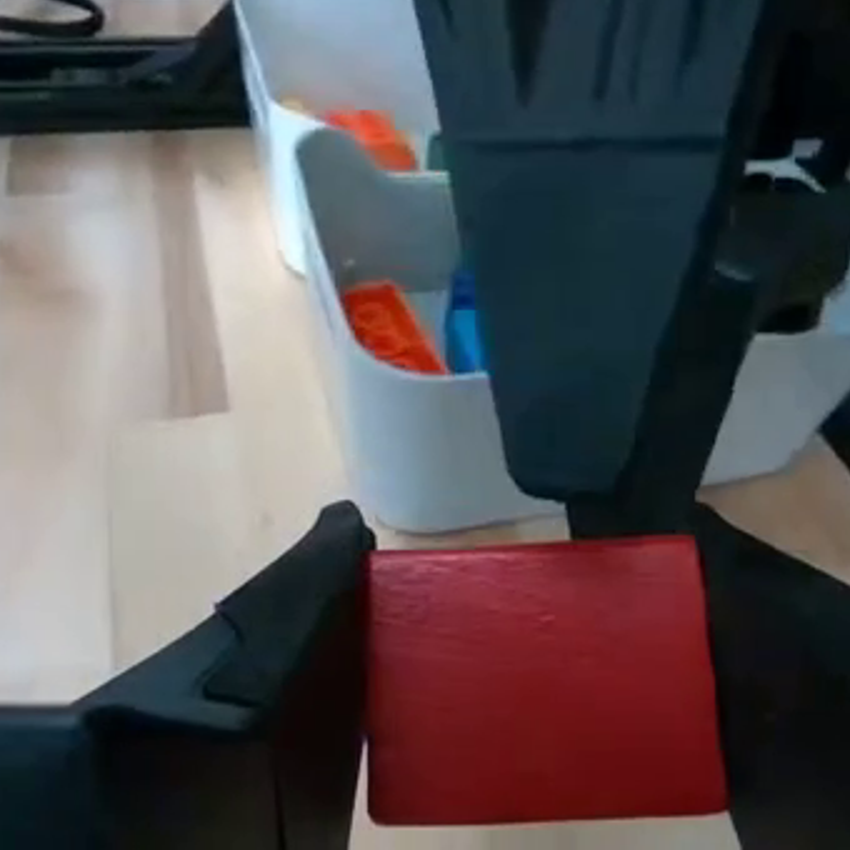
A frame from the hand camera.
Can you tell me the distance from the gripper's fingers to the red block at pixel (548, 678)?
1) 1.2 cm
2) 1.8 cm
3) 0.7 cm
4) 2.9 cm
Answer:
4) 2.9 cm
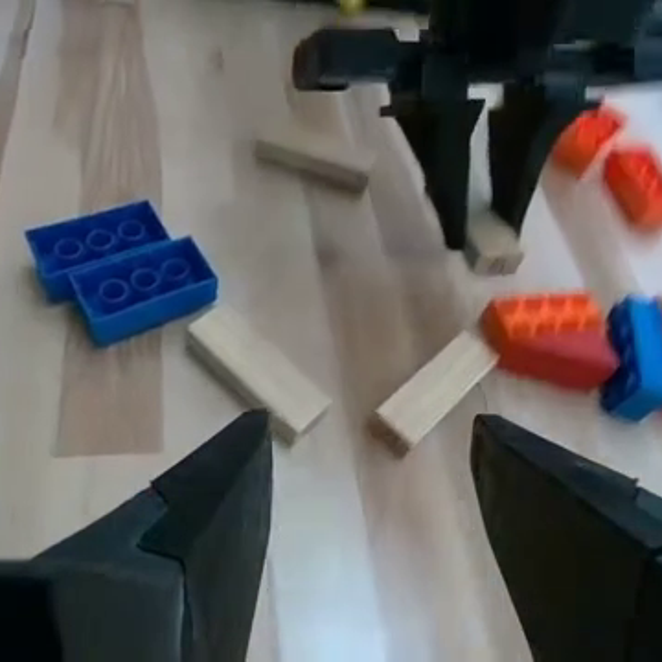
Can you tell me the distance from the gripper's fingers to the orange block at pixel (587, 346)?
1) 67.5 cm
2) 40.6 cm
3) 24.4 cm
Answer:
3) 24.4 cm
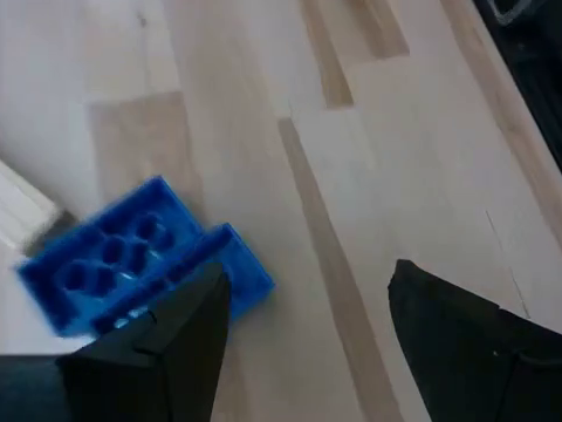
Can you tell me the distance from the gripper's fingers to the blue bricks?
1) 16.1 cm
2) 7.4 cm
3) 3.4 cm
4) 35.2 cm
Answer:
2) 7.4 cm
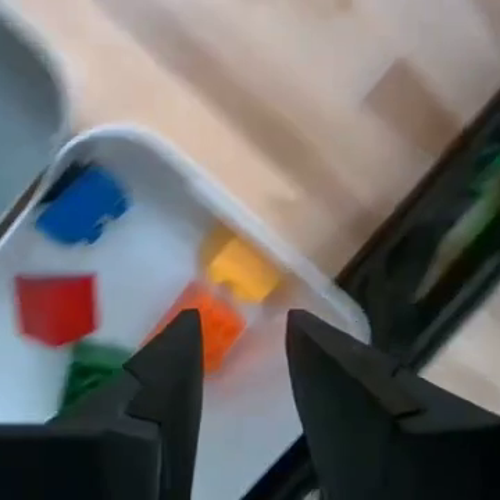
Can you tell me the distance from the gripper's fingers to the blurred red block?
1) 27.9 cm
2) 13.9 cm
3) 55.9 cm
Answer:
2) 13.9 cm
